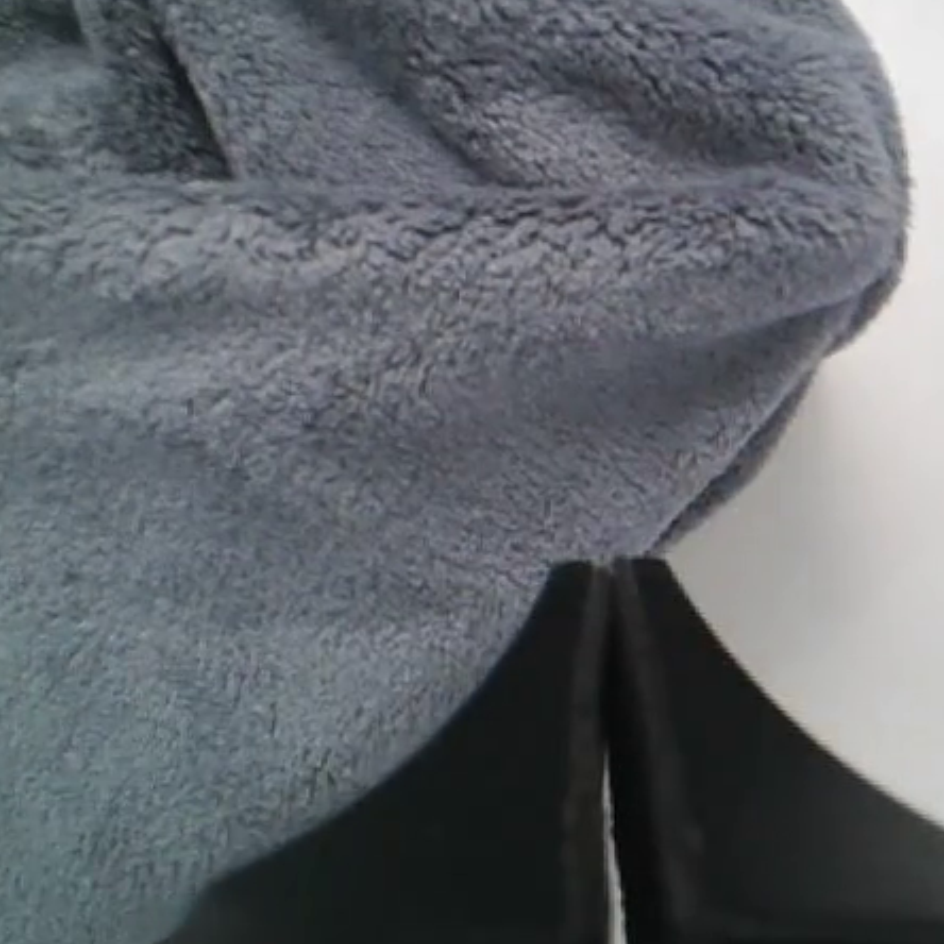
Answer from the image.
How far up or down in the gripper frame must the TCP shift to be aligned with the fluffy dark-grey plush towel located at [379, 277]? Measure in cm.

Should be 3.8 centimetres up.

Is the fluffy dark-grey plush towel located at [379, 277] on the left or right of the gripper as seen in the photo?

Pretty sure it's left.

how far in front of the tool tip is the fluffy dark-grey plush towel located at [379, 277], along the approach
Measure in cm.

That'd be 3.6 centimetres.

